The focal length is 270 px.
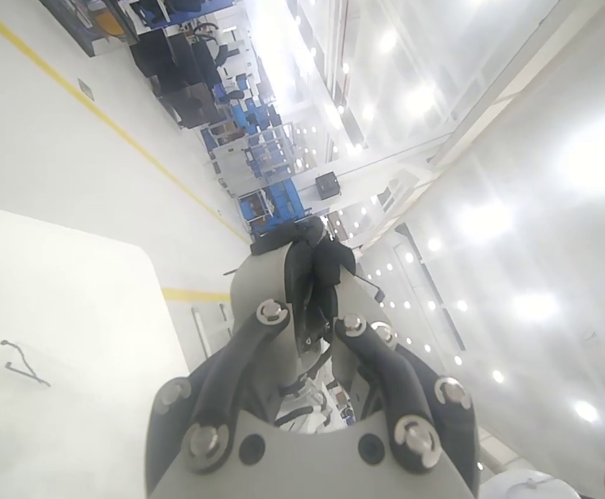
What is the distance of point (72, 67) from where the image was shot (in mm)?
2098

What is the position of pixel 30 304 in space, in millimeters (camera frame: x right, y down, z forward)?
(-375, 76, 407)

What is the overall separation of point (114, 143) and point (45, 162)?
87.6 cm

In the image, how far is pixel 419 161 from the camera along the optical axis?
7179 mm

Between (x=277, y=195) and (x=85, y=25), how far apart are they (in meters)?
4.947

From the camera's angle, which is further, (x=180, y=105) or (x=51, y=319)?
(x=180, y=105)

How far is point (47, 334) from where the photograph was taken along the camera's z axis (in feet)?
1.354

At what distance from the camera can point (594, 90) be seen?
3980 millimetres

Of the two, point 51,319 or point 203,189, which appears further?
point 203,189

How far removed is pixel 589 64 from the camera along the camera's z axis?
3954 mm

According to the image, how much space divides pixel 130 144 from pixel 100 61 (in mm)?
828

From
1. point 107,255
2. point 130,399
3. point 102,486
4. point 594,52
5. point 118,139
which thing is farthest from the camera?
point 594,52

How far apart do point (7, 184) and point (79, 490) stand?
140.3 centimetres

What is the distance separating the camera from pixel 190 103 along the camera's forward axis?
13.536 feet

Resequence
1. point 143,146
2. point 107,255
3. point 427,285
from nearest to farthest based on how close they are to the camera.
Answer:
point 107,255, point 143,146, point 427,285

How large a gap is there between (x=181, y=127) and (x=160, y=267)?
3.164 meters

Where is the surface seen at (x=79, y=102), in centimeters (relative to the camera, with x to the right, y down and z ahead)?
(-152.0, -101.0, 200.9)

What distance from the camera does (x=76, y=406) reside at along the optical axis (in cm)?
40.8

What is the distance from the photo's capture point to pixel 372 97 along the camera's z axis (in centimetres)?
832.2

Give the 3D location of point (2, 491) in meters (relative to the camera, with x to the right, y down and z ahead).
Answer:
(-0.302, 0.245, 0.297)

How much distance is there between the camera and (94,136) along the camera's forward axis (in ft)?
6.640

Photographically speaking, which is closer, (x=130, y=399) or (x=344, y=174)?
(x=130, y=399)

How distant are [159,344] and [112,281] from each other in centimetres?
17.5
